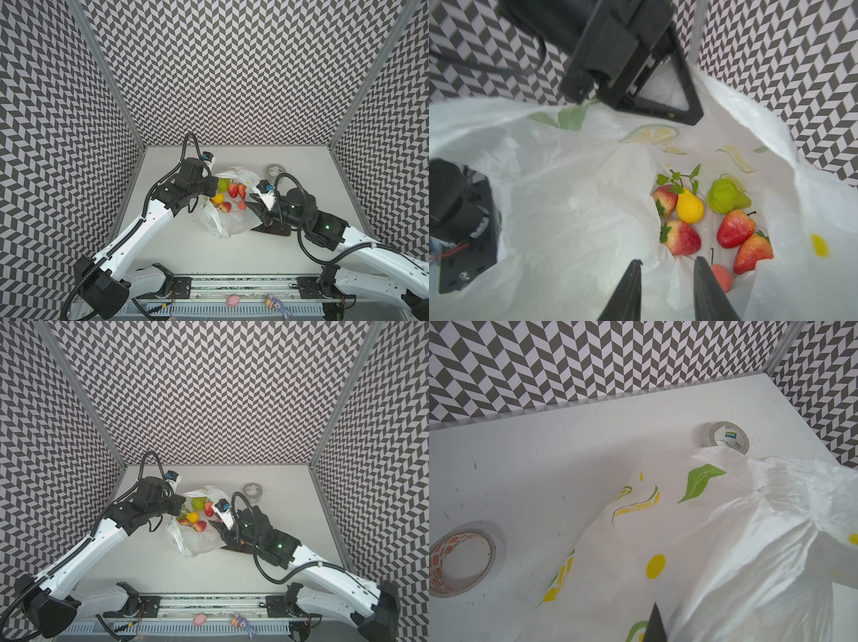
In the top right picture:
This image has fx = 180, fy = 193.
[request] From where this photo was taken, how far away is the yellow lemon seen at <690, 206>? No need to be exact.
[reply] About 35 centimetres.
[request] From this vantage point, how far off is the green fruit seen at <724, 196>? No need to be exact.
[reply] The depth is 35 centimetres.
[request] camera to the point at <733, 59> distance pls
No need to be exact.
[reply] Close to 56 centimetres.
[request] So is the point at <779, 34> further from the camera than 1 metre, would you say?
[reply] No
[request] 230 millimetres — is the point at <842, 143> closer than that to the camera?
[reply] No
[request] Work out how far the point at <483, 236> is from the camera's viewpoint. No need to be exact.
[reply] About 33 centimetres.
